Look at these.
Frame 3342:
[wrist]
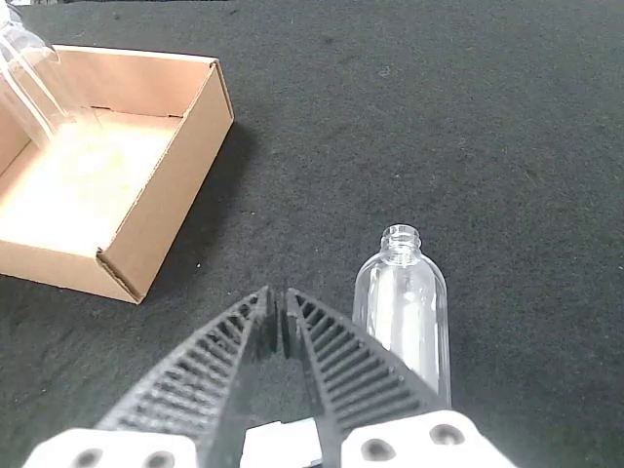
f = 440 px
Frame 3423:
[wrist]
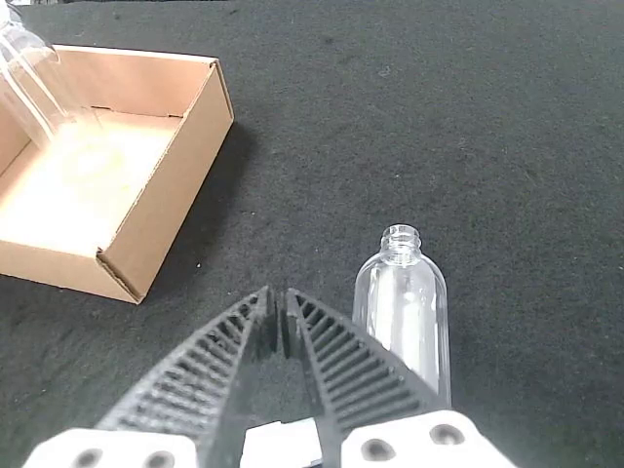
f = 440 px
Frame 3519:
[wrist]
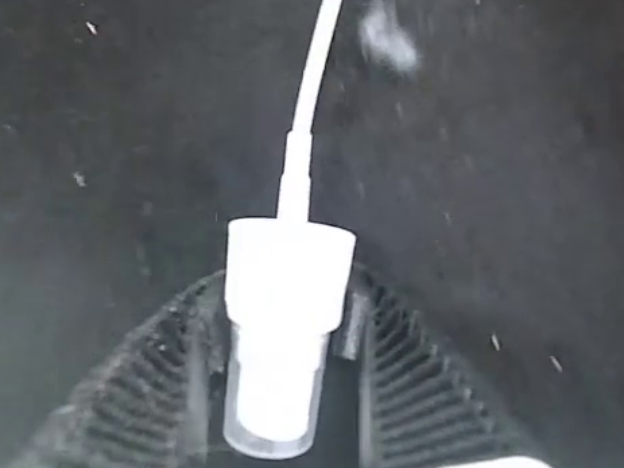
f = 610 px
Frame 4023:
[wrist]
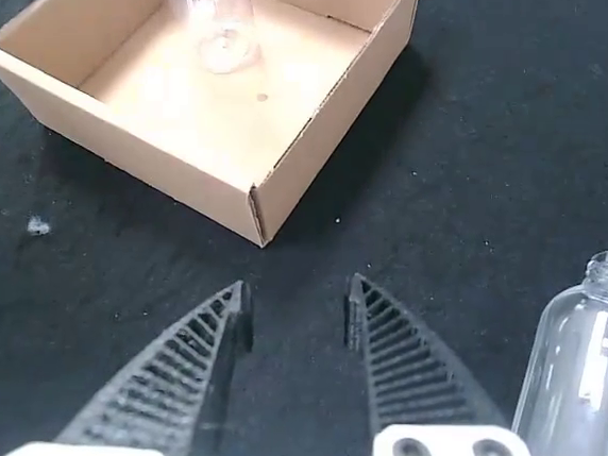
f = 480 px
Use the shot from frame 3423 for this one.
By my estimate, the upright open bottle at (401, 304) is 18.8 cm from the camera.
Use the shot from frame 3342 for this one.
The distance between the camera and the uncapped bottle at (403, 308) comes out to 18.3 cm.
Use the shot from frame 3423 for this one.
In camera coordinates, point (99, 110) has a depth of 33.4 cm.
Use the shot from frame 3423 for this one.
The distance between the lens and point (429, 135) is 29.0 cm.
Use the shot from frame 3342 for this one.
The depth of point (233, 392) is 9.5 cm.
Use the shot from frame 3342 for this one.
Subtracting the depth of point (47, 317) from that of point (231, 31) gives 13.3 cm.
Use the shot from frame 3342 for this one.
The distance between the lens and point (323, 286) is 24.1 cm.
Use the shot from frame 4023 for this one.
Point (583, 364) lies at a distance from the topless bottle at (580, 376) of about 0.5 cm.
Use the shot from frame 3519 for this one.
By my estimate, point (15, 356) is 12.8 cm from the camera.
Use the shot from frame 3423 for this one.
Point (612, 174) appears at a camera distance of 25.5 cm.
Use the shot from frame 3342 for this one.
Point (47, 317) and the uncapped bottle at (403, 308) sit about 19.6 cm from each other.
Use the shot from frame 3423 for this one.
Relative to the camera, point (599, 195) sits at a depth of 24.8 cm.
